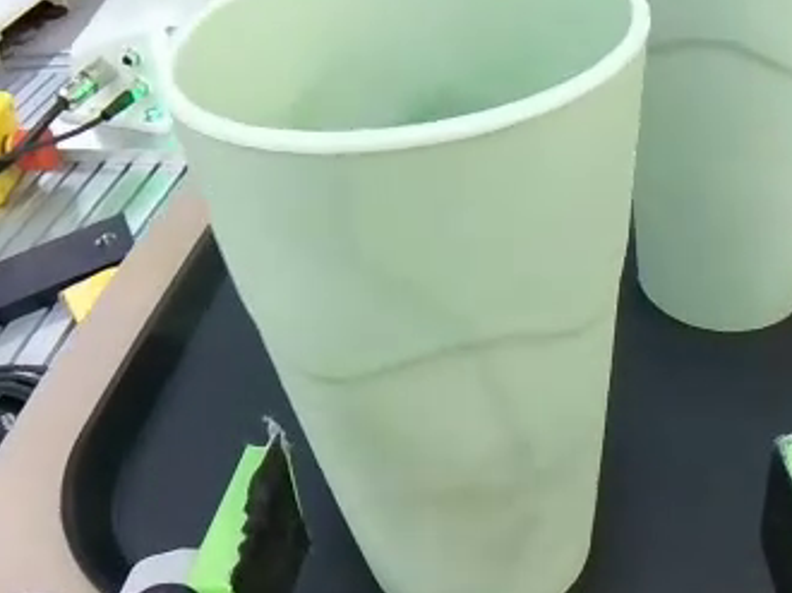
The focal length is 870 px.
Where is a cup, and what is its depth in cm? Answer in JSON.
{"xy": [421, 169], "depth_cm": 11.8}
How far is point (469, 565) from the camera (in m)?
0.192
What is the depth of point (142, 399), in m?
0.281
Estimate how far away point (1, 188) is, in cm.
65.7
